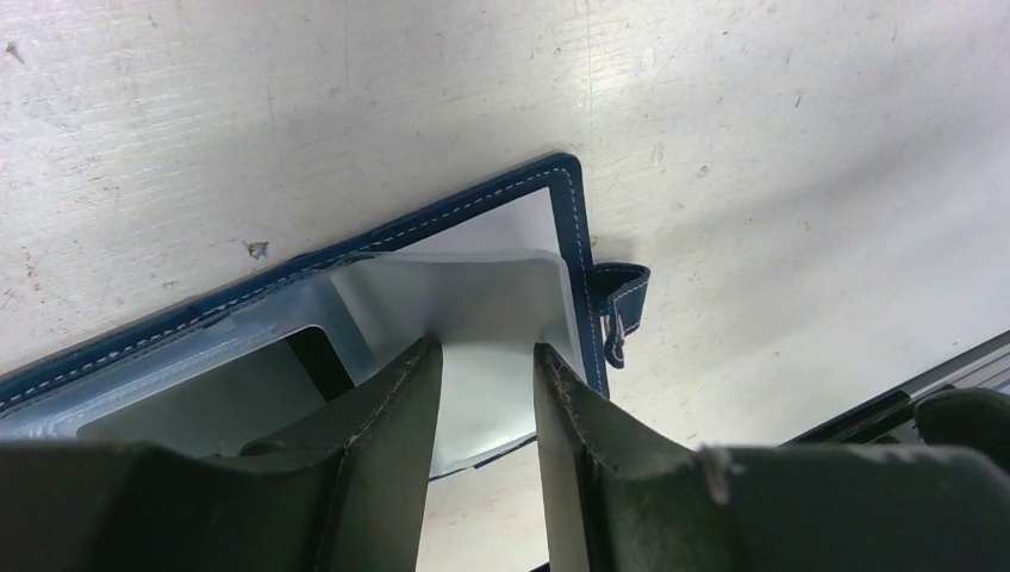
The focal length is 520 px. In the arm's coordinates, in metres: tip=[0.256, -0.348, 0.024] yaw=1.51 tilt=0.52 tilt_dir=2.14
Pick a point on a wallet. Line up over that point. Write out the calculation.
Wallet: at (474, 274)
Where the gripper would land: (469, 327)
Error right in the image ≈ 0.003 m
Error up in the image ≈ 0.018 m
Image right, in the arm's axes = (cos(yaw), sin(yaw)) = (cos(1.51), sin(1.51)) = (0.061, 0.998)
Image up, in the arm's axes = (-sin(yaw), cos(yaw)) = (-0.998, 0.061)
Move = error right × image right + error up × image up = 0.003 × (0.061, 0.998) + 0.018 × (-0.998, 0.061) = (-0.018, 0.004) m
New position = tip + move = (0.256, -0.348) + (-0.018, 0.004) = (0.238, -0.344) m
Distance to move = √((-0.018)² + 0.004²) = 0.018 m
Lined up to begin with (within 0.02 m)? 0.018 < 0.02, so yes
